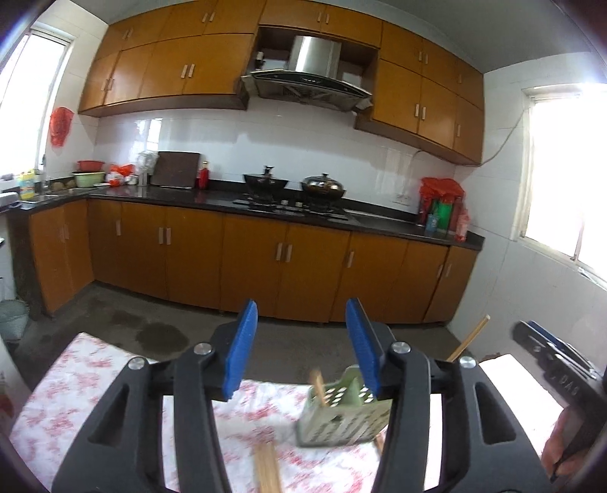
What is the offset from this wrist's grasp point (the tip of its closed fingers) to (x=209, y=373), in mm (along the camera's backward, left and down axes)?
(61, 32, 10)

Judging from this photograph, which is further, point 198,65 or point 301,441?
point 198,65

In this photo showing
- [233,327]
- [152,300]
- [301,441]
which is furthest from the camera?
[152,300]

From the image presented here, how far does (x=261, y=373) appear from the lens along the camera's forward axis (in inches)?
43.65

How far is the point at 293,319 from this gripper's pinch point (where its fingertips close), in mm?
1540

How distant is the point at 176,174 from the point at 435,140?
2.070 m

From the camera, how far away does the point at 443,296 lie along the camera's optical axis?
1.620m

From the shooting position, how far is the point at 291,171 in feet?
5.917

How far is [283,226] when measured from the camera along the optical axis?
134.6cm

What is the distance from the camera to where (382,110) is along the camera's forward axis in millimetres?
1361

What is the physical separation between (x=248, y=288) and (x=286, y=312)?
0.308m

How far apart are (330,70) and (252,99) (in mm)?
677

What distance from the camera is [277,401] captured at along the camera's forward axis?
13.51 inches

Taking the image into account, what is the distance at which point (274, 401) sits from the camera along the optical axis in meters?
0.343

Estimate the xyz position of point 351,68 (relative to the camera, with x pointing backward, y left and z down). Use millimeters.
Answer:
(-1559, -433, -1568)

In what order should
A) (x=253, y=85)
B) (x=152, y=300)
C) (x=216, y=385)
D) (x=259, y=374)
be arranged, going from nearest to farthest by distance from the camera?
(x=216, y=385)
(x=259, y=374)
(x=253, y=85)
(x=152, y=300)

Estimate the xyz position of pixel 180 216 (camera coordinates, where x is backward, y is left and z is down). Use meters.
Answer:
(-1.264, 0.732, -0.188)

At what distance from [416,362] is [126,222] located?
169.4cm

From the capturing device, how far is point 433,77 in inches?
50.23

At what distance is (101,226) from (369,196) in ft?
7.077

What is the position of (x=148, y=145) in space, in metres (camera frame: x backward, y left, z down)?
(-1.609, 1.376, -0.911)

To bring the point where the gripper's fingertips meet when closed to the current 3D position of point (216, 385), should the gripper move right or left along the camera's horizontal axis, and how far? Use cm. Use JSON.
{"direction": "left", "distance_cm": 2.8}

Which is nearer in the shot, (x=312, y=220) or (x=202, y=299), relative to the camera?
(x=312, y=220)

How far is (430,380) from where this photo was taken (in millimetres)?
61

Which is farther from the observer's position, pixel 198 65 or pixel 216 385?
pixel 198 65

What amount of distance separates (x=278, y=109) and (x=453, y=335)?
96.12 inches

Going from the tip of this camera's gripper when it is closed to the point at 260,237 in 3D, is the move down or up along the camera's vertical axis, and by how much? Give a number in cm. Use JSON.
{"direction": "up", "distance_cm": 9.5}
